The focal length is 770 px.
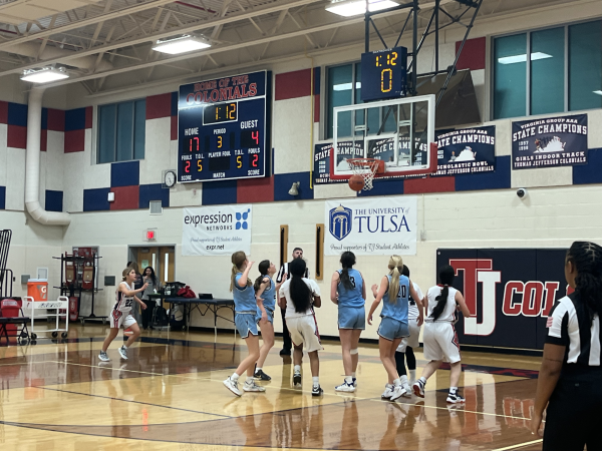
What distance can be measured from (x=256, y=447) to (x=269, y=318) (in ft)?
15.2

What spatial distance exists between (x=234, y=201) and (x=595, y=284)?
16.6 meters

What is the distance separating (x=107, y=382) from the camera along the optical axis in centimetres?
1077

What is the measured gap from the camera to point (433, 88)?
16.0 m

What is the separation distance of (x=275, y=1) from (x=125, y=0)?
11.9ft

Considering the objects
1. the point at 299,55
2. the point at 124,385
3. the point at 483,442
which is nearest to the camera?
the point at 483,442

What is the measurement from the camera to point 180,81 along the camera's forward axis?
21344 mm

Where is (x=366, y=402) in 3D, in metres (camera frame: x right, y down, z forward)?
(0.80, 2.15, 9.30)

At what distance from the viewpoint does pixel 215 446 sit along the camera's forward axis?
22.1ft

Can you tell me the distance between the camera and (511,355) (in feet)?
49.9

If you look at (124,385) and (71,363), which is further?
(71,363)

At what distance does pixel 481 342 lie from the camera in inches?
613

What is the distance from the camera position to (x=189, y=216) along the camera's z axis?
2102 cm

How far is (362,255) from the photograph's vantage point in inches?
690

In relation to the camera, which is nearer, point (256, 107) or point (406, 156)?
point (406, 156)

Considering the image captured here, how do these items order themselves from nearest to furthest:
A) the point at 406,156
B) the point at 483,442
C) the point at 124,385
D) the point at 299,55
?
the point at 483,442 → the point at 124,385 → the point at 406,156 → the point at 299,55

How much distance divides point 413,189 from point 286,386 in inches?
293

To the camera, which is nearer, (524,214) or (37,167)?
(524,214)

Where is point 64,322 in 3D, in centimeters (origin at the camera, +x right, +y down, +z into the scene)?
(-714, 293, 2312)

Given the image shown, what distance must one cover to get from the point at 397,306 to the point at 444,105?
7.52m

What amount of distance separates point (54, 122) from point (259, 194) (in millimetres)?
8495

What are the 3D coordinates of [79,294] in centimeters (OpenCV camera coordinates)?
(-657, 204, 2272)

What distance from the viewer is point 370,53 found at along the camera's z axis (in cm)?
1302
